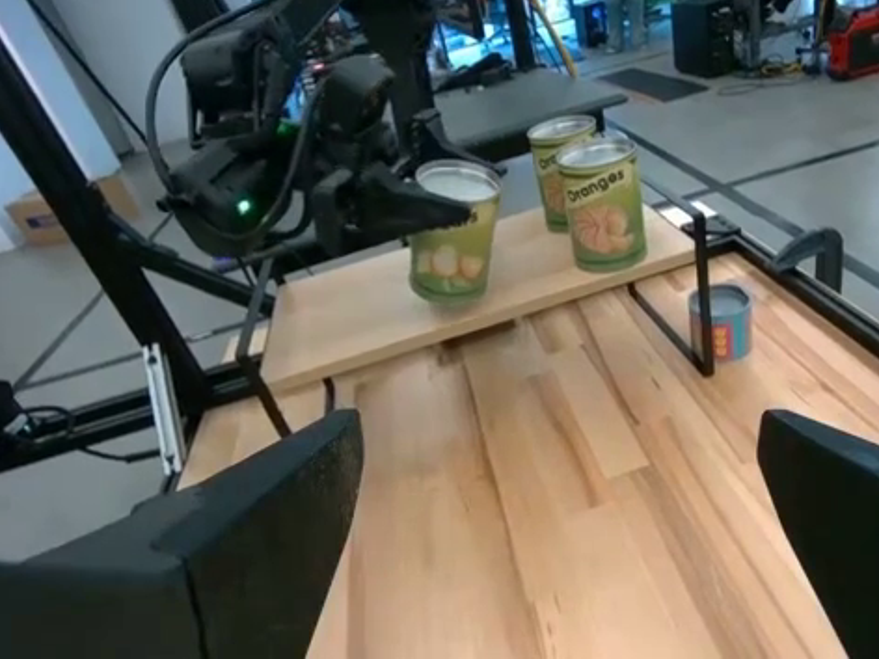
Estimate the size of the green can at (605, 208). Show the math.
Real size ≈ 11.1 cm
Edges: (594, 141), (616, 269)
Size in the image = √((616 − 594)² + (269 − 141)²) = 130 px
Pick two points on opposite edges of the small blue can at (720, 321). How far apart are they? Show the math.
Real size ≈ 8.0 cm
Edges: (720, 285), (720, 362)
Size in the image = 362 − 285 = 77 px
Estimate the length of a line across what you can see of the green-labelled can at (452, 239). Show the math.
Real size ≈ 12.0 cm
Edges: (447, 301), (460, 160)
Size in the image = √((460 − 447)² + (301 − 160)²) = 142 px
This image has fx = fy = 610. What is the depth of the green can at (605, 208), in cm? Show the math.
Depth = focal length × real size / size in the image = 610 × 11.1 / 130 = 52.1 cm
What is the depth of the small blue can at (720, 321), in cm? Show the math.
Depth = focal length × real size / size in the image = 610 × 8.0 / 77 = 63.4 cm
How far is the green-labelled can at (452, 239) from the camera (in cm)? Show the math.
Depth = focal length × real size / size in the image = 610 × 12.0 / 142 = 51.5 cm
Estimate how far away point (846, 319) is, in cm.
62.5
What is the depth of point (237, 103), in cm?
45.2
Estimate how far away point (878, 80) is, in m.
3.963
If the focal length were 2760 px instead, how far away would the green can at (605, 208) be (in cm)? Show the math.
Depth = focal length × real size / size in the image = 2760 × 11.1 / 130 = 235.7 cm
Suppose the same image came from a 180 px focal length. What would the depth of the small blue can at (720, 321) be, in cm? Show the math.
Depth = focal length × real size / size in the image = 180 × 8.0 / 77 = 18.7 cm
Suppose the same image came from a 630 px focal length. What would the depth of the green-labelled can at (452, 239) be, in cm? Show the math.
Depth = focal length × real size / size in the image = 630 × 12.0 / 142 = 53.2 cm
